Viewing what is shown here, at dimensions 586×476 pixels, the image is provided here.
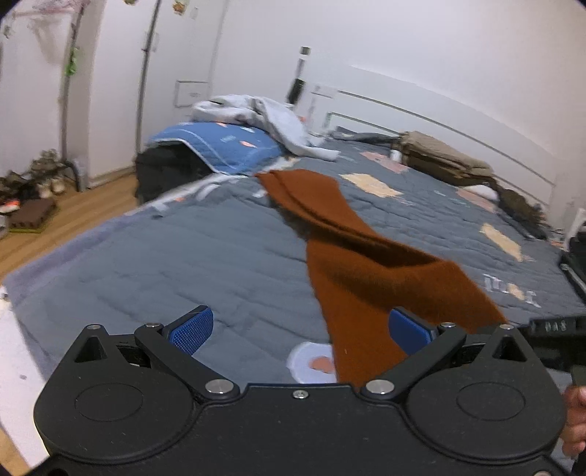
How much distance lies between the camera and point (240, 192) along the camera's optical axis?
0.568m

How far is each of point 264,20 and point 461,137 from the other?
1.679 metres

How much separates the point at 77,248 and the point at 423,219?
820mm

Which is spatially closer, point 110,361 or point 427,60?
point 110,361

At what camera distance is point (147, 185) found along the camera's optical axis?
819mm

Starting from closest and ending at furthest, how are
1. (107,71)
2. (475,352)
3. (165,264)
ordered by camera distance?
(475,352) → (165,264) → (107,71)

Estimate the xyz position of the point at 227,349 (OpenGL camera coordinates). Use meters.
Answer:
(-0.076, -0.112, -0.261)

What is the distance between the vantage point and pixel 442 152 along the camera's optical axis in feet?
4.208

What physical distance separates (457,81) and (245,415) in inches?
77.18

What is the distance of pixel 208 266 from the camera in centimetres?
36.6

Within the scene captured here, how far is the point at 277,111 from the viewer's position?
104.1cm

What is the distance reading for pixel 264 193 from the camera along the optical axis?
587mm

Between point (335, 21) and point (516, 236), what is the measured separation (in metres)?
1.746

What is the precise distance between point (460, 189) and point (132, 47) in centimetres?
208.3

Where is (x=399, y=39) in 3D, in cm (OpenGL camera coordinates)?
(64.8, 133.2, -135.4)

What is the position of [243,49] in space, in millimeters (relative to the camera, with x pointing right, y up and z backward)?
(-462, 1520, -1748)

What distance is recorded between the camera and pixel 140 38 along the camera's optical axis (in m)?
1.087

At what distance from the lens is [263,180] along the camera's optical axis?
608mm

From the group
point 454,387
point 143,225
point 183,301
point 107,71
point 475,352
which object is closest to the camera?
point 454,387

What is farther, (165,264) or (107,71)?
(107,71)

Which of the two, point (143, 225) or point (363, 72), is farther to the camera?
point (363, 72)

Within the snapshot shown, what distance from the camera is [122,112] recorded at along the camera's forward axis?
129.2cm

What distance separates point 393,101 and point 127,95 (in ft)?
5.540
